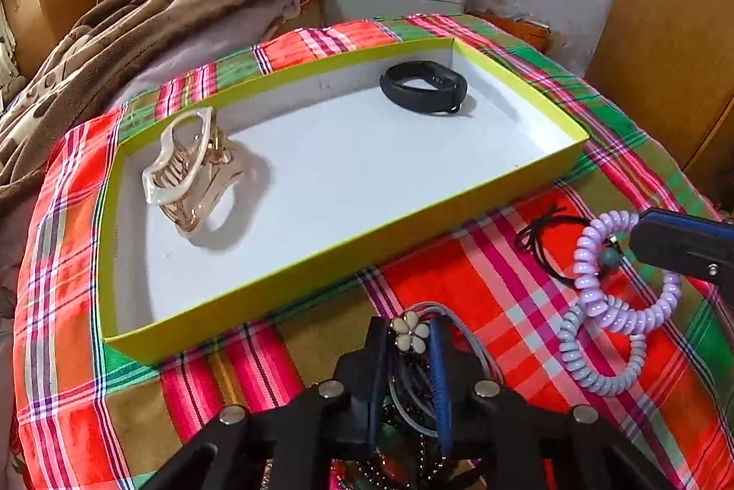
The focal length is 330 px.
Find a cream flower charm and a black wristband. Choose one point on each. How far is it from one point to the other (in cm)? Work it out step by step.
Cream flower charm: at (410, 330), depth ≈ 11.7 cm
Black wristband: at (448, 91), depth ≈ 21.1 cm
Difference across the image ≈ 14.1 cm
Depth difference = 21.1 - 11.7 = 9.4 cm
Distance = √(difference across the image² + depth difference²) = √(14.1² + 9.4²) = 16.9 cm
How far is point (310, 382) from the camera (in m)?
0.121
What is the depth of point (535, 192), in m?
0.187
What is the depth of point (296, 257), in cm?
15.0
